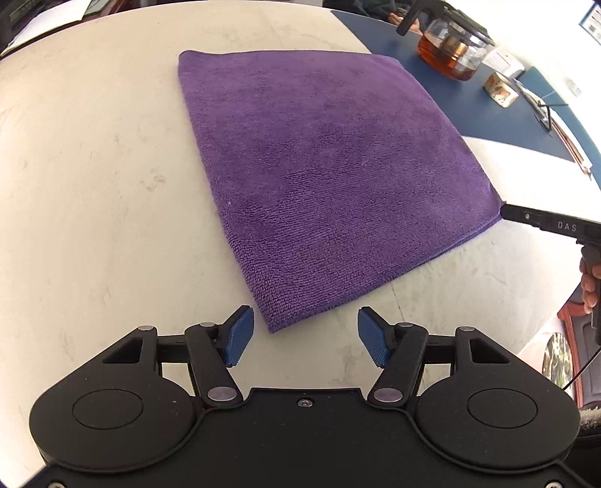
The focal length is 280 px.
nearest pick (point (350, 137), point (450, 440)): point (450, 440)
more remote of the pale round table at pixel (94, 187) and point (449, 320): point (449, 320)
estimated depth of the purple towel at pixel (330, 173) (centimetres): 21.8
